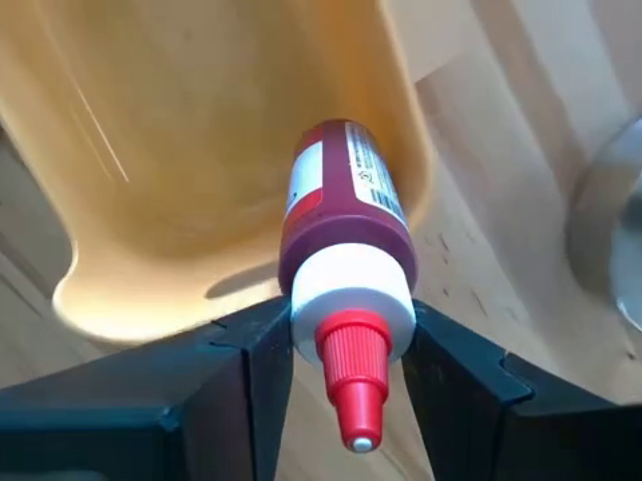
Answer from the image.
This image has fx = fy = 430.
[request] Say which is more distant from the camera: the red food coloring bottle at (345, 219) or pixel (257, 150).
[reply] pixel (257, 150)
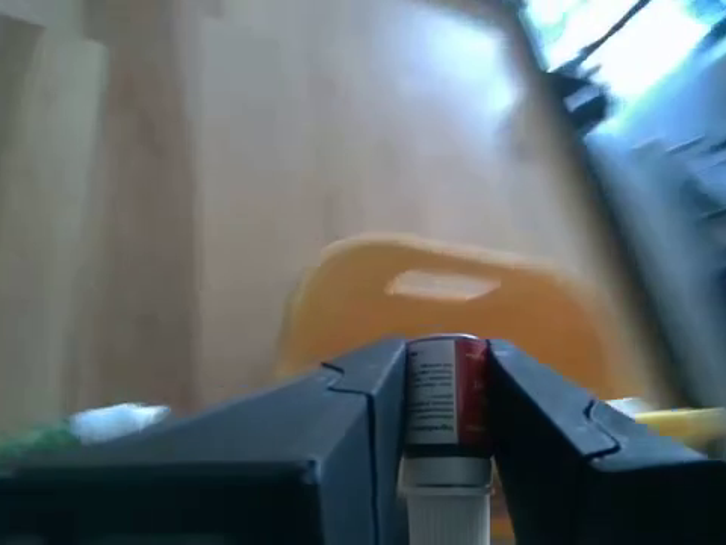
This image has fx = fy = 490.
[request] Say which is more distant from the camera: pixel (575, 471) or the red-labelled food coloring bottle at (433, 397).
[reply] the red-labelled food coloring bottle at (433, 397)
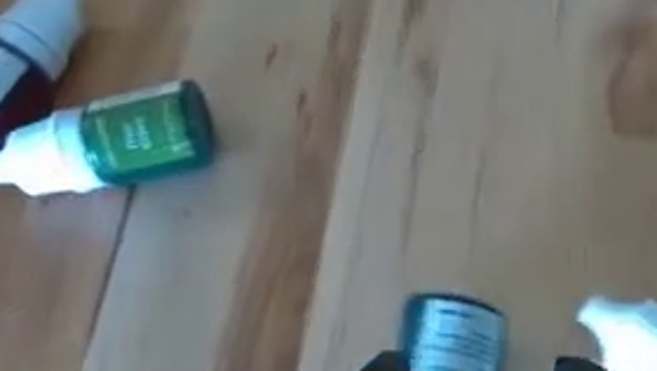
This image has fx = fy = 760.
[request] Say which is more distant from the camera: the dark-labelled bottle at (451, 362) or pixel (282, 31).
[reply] pixel (282, 31)
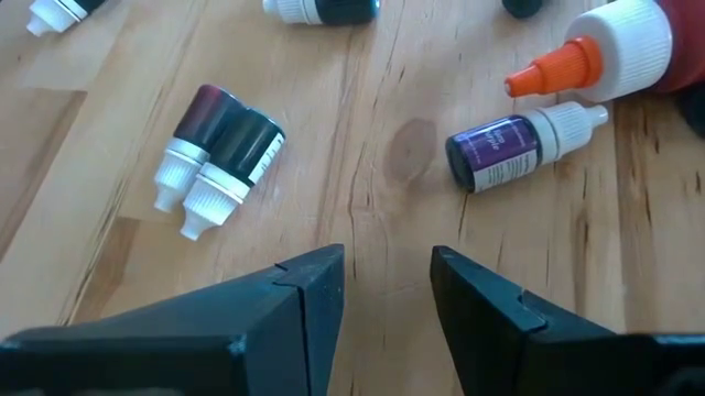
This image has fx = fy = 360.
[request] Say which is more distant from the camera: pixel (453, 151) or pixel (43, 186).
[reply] pixel (43, 186)
